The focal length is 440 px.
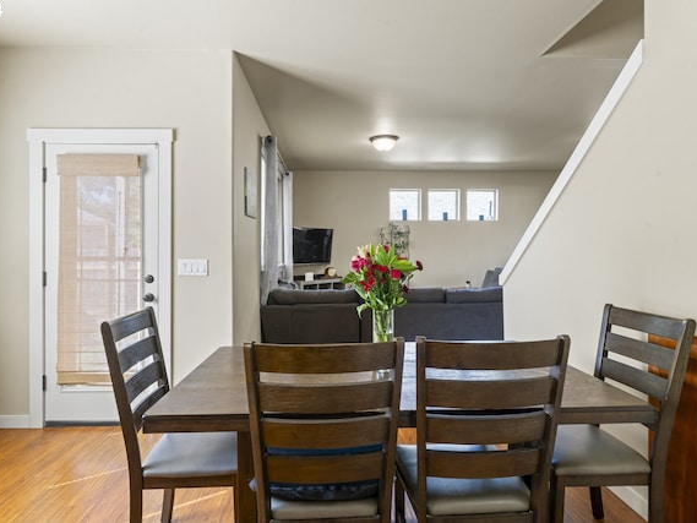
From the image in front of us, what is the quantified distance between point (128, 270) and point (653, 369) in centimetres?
309

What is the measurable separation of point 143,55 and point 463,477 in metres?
3.25

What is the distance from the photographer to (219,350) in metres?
2.10

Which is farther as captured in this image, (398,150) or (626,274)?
(398,150)

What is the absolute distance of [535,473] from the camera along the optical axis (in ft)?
4.29

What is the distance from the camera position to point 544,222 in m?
2.75

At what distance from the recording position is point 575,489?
2.26m

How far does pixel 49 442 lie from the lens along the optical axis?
2.78 m

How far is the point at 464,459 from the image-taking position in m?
1.28

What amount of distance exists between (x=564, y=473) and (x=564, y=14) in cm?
256

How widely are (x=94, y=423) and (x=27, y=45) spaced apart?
2652 millimetres

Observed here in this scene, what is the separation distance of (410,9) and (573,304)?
1922 millimetres

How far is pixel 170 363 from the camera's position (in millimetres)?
3086

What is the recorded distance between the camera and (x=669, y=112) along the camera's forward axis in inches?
72.7

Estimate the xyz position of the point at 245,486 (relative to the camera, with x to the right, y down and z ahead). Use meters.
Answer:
(-0.32, 0.71, 1.38)

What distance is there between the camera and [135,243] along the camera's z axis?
3068mm

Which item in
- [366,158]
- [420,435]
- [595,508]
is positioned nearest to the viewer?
[420,435]

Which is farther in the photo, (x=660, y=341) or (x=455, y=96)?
(x=455, y=96)

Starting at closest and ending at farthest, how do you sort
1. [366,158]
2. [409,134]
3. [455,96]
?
[455,96] < [409,134] < [366,158]

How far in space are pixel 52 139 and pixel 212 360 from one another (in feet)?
7.40

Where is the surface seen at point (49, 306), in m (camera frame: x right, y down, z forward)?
(-2.09, 0.32, 3.04)

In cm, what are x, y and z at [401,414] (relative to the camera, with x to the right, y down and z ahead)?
(15, 44, 129)
